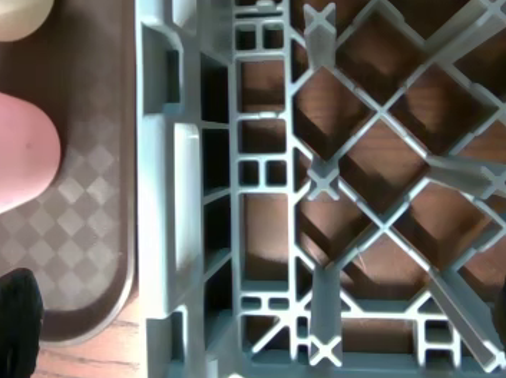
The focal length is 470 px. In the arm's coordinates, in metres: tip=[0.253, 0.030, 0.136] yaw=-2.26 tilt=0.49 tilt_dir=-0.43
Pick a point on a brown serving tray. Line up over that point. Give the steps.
Brown serving tray: pixel (62, 236)
Where the gripper would land: (300, 219)
Offset right in the image ≈ -0.131 m
Offset up in the image ≈ -0.015 m
Image right, in the arm's axes = (cos(yaw), sin(yaw)) = (cos(-2.26), sin(-2.26)) = (-0.636, -0.772)
Image up, in the arm's axes = (-sin(yaw), cos(yaw)) = (0.772, -0.636)
Move = offset right × image right + offset up × image up = -0.131 × (-0.636, -0.772) + (-0.015) × (0.772, -0.636) = (0.072, 0.111) m
Goal = tip + move = (0.253, 0.030) + (0.072, 0.111) = (0.325, 0.141) m
Distance to move = √(0.072² + 0.111²) = 0.132 m
Lined up to begin with (within 0.02 m)? 0.132 ≥ 0.02, so no
